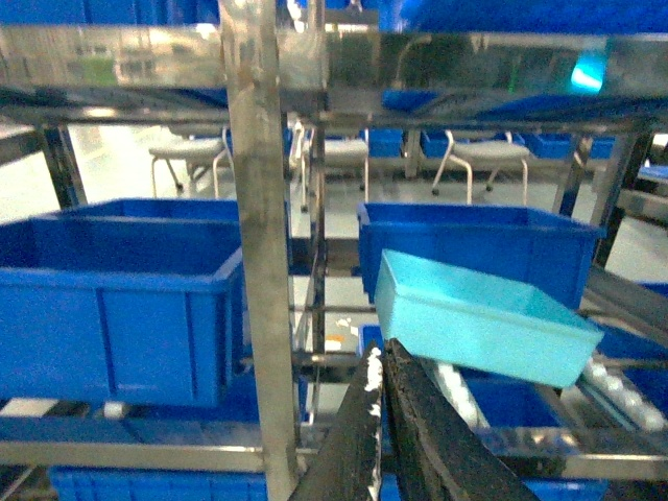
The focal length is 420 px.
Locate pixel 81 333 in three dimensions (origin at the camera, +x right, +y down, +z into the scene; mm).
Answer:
(-297, 85, 478)

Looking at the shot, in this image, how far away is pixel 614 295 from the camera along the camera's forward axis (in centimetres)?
90.3

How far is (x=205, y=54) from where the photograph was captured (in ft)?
0.941

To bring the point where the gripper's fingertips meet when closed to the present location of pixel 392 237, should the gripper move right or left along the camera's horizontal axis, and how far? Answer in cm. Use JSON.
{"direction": "right", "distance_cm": 9.0}

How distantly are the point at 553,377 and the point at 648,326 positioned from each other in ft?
1.054

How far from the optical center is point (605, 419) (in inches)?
22.70

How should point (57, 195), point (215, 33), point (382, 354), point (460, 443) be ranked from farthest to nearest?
point (57, 195) → point (215, 33) → point (382, 354) → point (460, 443)

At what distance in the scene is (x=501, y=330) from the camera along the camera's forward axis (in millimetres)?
604

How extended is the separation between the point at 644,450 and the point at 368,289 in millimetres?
513

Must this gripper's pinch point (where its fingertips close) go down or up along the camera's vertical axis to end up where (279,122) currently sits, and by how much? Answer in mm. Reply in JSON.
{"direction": "up", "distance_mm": 123}

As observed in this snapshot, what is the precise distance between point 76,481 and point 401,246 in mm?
648

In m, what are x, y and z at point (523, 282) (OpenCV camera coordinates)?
(0.367, 0.047, 0.853)

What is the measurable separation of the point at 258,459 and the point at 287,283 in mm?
232

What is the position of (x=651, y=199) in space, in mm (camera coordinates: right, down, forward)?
(686, -132, 926)

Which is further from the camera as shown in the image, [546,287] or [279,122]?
[546,287]

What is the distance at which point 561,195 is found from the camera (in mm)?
1098

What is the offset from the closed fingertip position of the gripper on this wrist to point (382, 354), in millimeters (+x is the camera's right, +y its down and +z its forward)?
(1, 1, 6)

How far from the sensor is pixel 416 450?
75 millimetres

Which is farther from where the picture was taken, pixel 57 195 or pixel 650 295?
pixel 57 195

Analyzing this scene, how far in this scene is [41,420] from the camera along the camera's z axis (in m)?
0.497

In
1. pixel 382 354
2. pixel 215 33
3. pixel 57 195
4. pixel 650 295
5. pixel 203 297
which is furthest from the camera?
pixel 57 195

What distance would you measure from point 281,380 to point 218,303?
12.5cm

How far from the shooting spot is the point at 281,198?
1.088 ft

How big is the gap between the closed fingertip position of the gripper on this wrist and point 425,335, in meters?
0.531

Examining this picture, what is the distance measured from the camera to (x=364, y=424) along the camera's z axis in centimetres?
7.1

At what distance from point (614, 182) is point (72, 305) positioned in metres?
1.141

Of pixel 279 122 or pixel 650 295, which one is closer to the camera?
pixel 279 122
